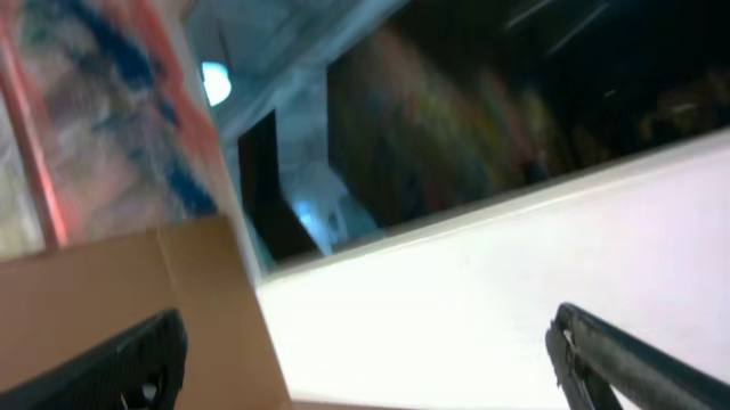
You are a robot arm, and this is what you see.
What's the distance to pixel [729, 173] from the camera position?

451 millimetres

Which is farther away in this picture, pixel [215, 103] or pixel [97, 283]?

Pixel [215, 103]

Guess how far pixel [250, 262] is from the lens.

1154 millimetres

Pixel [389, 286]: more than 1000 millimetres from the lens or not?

No

